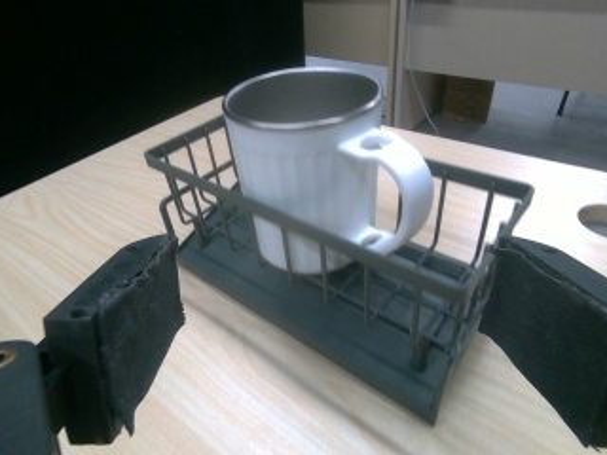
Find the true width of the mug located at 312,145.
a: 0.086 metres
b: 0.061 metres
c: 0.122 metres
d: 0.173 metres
c: 0.122 metres
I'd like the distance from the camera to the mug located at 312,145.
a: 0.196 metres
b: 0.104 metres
a: 0.196 metres
